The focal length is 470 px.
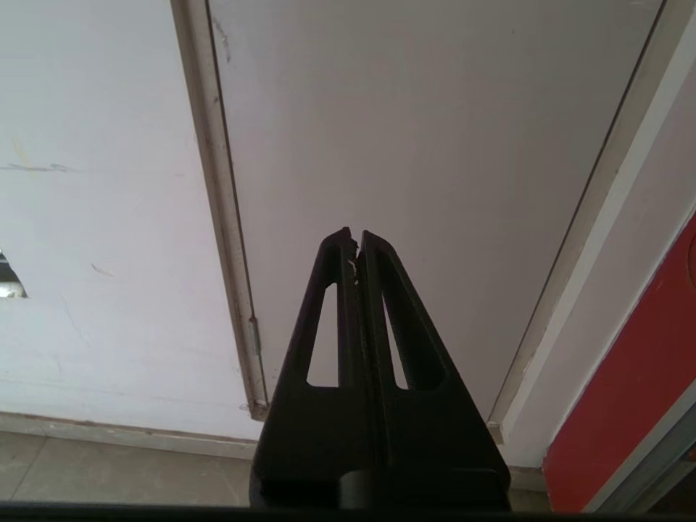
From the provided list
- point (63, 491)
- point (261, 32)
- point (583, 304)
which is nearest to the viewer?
point (261, 32)

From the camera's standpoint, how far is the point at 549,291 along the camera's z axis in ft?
2.622

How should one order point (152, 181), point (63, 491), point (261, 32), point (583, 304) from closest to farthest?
1. point (261, 32)
2. point (152, 181)
3. point (583, 304)
4. point (63, 491)

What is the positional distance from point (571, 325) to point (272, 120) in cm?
57.3

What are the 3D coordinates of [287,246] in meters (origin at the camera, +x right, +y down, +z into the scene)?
(-0.102, -0.023, 0.776)

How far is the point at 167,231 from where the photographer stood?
72.8cm

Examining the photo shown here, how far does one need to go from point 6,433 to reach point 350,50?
1.292 metres

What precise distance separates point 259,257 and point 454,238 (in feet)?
1.050

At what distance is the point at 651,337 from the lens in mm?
708

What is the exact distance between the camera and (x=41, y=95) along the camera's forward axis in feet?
1.950

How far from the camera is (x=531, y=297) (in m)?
0.811

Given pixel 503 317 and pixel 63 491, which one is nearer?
pixel 503 317

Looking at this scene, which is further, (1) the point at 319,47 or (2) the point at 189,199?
(2) the point at 189,199

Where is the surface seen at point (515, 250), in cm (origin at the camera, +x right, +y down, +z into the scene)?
(25.5, -1.6, 75.2)

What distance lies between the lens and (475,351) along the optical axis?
0.909 metres

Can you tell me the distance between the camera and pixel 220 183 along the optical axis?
70.7 centimetres

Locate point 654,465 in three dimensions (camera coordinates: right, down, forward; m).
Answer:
(0.440, 0.296, 0.712)

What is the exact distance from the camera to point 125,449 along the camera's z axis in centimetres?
115.8

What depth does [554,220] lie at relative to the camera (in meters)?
0.713

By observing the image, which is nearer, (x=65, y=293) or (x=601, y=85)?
(x=601, y=85)

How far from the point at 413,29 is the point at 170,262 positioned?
50.7 centimetres

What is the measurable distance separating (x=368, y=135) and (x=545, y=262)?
0.347 m

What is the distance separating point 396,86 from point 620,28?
250 mm
